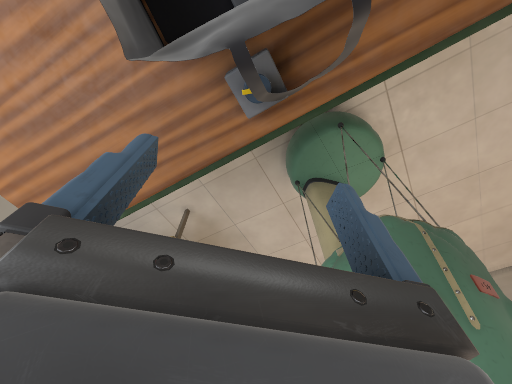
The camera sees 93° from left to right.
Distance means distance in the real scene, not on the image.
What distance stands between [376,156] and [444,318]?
4.442 ft

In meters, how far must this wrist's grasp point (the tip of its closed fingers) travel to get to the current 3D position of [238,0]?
0.504

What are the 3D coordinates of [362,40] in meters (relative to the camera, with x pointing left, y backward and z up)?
(-0.237, -0.546, 0.338)

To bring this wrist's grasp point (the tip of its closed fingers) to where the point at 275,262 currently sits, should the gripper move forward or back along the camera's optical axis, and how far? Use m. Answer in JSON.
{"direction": "back", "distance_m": 0.085}

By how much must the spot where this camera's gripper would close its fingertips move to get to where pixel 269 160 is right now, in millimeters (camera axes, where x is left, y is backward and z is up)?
(-88, -1373, 185)

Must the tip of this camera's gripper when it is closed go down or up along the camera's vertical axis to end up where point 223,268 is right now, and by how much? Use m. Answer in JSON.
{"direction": "down", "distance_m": 0.030}

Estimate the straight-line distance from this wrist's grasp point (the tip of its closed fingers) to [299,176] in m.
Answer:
1.211

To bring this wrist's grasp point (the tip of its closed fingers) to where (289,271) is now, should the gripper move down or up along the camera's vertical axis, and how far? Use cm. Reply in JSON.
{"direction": "down", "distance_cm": 3.2}

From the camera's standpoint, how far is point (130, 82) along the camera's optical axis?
1.940 feet

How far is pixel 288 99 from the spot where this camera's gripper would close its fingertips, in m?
0.520

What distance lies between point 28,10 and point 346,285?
0.785 metres

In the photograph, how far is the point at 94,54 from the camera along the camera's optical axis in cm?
55.9

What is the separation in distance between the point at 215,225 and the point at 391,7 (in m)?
1.561

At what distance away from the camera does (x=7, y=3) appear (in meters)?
0.507

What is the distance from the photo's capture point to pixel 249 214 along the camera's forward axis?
175.9 cm

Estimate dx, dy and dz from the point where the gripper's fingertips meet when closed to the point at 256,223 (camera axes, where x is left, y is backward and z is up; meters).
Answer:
(-0.008, -1.654, -0.243)

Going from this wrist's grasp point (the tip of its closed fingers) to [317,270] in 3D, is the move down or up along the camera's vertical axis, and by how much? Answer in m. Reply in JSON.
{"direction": "down", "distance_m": 0.033}

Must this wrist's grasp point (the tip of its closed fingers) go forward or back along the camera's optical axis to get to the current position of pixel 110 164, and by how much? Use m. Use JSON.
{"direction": "back", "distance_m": 0.049}

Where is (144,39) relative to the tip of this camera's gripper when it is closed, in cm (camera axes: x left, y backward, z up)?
(21.3, -32.4, 28.5)

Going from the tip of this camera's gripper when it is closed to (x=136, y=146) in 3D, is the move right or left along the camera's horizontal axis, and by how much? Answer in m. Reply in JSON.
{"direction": "left", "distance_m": 0.055}
